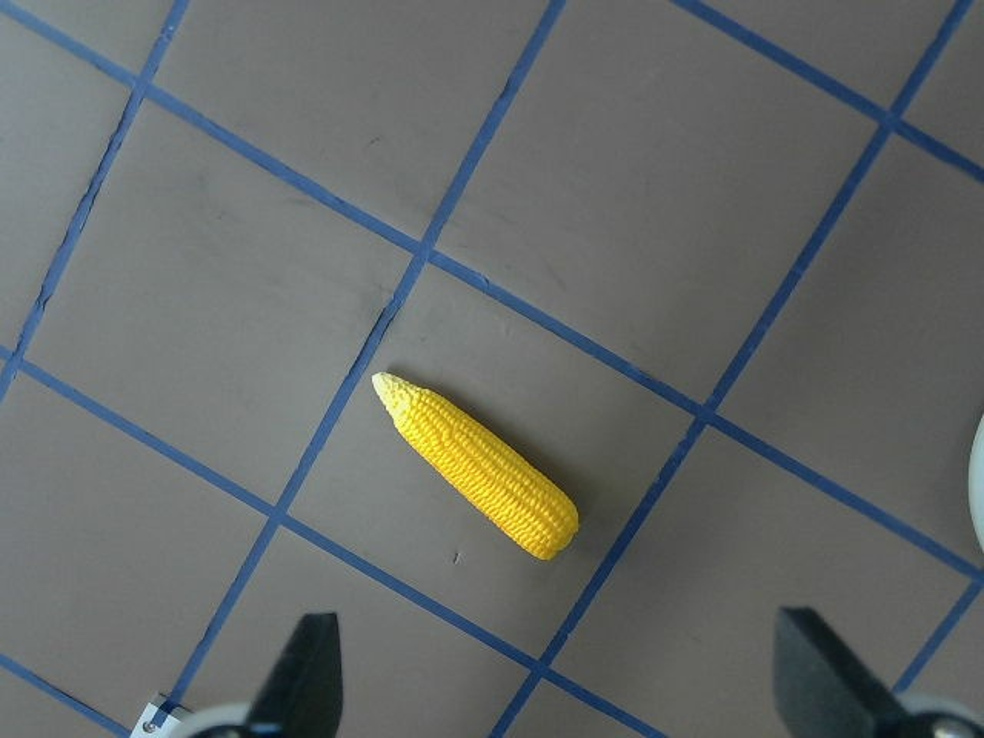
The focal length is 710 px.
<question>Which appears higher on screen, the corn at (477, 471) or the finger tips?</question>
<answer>the corn at (477, 471)</answer>
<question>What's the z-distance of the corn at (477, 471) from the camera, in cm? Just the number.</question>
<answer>49.6</answer>
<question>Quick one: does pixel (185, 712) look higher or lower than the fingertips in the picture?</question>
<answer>lower</answer>
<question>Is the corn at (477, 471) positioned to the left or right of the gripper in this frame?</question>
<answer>left</answer>
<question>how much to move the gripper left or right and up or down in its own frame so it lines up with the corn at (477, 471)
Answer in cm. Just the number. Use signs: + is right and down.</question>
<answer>(-2.6, 4.8)</answer>
